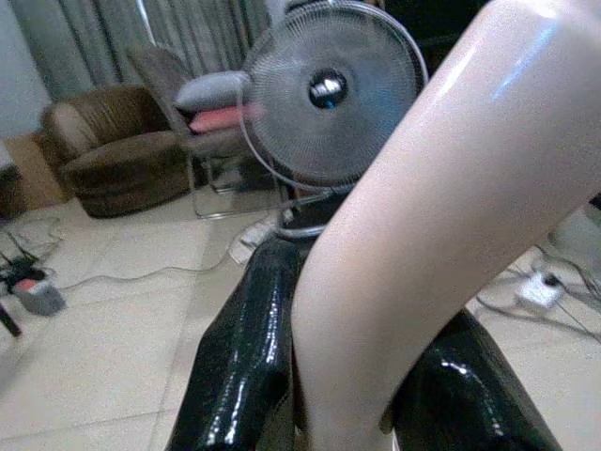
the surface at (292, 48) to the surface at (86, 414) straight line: 1.012 meters.
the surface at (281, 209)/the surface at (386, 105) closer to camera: The surface at (386, 105).
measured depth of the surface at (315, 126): 0.879 meters.
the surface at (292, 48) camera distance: 0.878 meters.
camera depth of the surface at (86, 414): 0.929 meters.
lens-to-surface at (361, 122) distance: 0.863 meters.
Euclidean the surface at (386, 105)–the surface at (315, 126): 0.166 meters.
